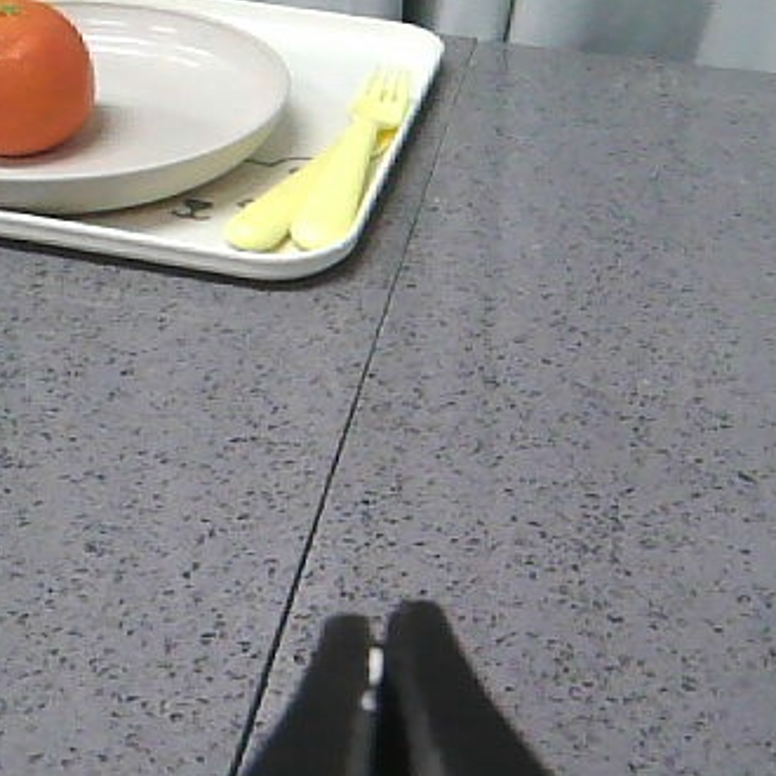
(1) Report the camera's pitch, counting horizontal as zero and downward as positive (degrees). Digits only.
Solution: 36
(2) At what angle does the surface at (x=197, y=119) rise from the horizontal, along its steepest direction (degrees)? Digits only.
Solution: 3
